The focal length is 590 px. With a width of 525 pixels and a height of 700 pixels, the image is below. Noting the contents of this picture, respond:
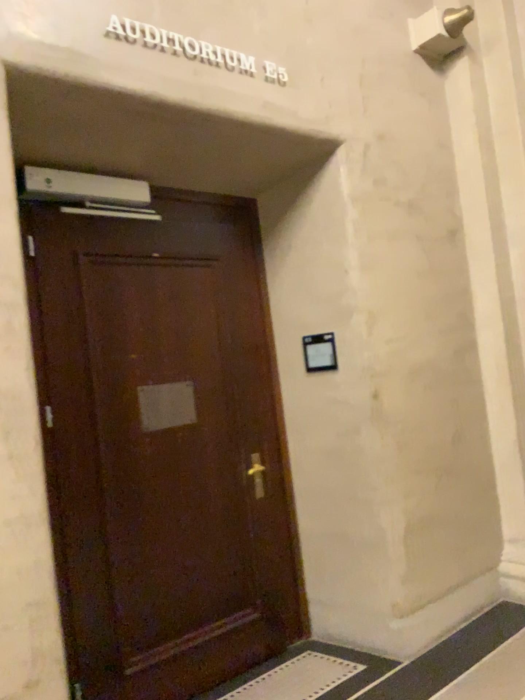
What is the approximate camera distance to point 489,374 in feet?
12.1

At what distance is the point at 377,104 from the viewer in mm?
3303

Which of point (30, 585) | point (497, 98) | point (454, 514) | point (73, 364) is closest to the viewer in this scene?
point (30, 585)

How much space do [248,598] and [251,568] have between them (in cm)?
15

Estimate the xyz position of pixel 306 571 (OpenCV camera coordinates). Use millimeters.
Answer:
(243, 1271, 3338)

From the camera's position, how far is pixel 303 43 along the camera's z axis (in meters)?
2.97

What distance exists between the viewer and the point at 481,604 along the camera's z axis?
11.3ft

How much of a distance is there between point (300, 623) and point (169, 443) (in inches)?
53.5

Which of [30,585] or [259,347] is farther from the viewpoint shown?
[259,347]

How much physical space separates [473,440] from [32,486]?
104 inches

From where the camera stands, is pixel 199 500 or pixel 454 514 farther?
pixel 454 514

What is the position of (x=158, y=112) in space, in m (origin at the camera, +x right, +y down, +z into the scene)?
(-0.43, -0.98, 2.43)

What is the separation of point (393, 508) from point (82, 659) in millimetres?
1630

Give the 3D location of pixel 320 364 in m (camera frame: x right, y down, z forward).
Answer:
(0.31, 0.09, 3.19)

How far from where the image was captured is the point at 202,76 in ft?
8.32

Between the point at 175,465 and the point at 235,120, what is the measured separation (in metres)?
1.66

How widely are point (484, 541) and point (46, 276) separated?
2913 mm

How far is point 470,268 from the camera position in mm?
3643

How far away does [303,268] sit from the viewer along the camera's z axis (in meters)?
3.24

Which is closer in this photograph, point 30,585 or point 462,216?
point 30,585

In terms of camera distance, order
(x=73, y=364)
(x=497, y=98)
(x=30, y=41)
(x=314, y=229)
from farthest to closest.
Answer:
(x=497, y=98) → (x=314, y=229) → (x=73, y=364) → (x=30, y=41)

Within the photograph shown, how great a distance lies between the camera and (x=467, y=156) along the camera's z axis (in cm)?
363

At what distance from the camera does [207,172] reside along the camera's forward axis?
3025 mm
